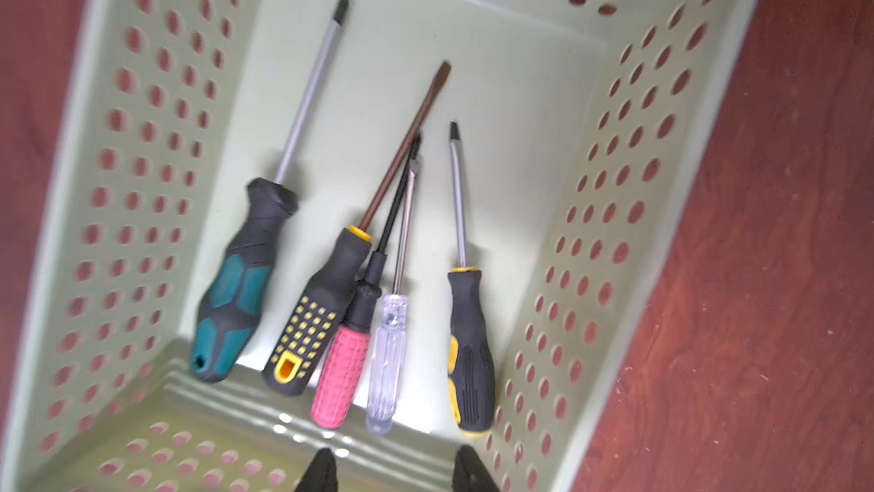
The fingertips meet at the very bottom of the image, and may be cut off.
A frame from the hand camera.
Q: Follow the gripper's pointing line: does it get within 1 in of the screwdriver at (469, 364)? Answer yes or no.
A: No
Q: How far forward until the jaws are level with the screwdriver at (469, 364)?
A: 3 in
